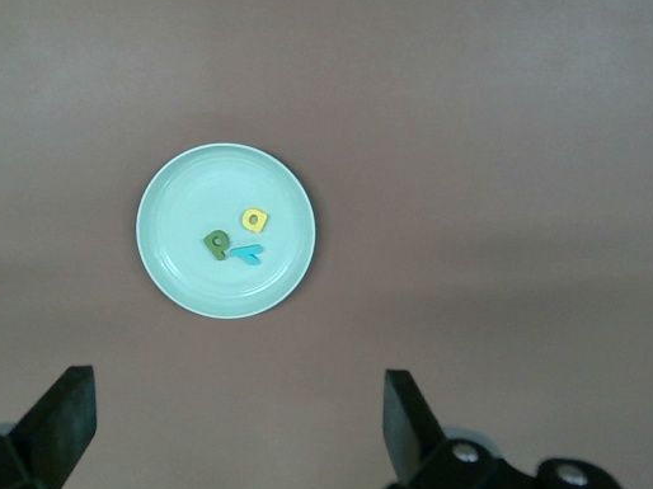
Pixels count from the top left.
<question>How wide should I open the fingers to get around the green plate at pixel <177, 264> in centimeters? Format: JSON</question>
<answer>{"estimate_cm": 20.0}</answer>
